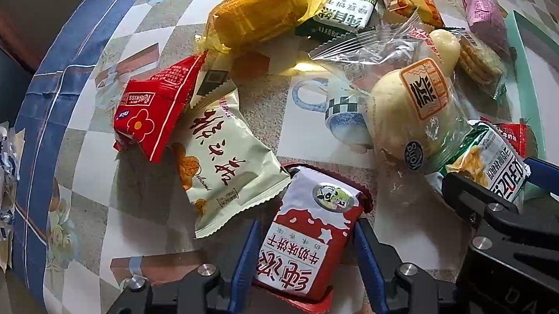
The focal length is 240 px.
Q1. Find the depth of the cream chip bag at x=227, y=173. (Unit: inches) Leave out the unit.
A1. 5.1

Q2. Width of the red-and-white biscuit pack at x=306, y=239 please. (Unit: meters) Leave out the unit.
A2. 0.037

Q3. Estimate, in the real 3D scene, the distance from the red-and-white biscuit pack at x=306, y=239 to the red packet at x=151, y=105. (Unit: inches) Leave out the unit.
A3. 4.5

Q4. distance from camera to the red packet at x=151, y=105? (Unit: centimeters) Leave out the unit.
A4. 11.9

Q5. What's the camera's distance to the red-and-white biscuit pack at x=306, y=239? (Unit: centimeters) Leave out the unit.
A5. 11.2

